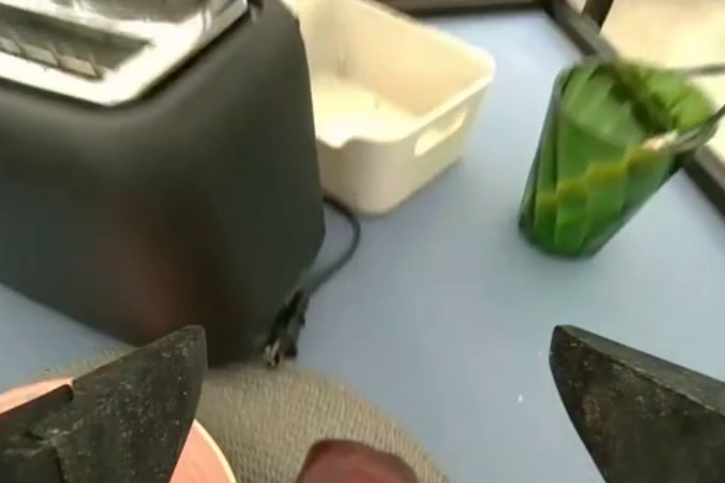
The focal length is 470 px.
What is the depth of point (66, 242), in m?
0.211
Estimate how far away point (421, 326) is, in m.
0.306
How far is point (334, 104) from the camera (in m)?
0.447
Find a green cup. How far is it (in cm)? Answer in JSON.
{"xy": [622, 102], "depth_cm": 29.6}
